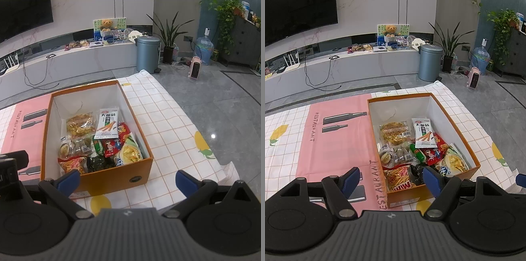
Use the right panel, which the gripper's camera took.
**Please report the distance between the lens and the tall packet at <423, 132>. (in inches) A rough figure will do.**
The depth is 17 in.

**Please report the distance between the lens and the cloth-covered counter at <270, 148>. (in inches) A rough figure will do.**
The depth is 16 in.

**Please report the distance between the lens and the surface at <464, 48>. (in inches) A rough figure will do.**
The depth is 72 in.

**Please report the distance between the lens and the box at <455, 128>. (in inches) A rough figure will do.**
The depth is 14 in.

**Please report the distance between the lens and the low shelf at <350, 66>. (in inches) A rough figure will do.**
The depth is 56 in.

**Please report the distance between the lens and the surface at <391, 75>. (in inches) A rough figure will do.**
The depth is 65 in.

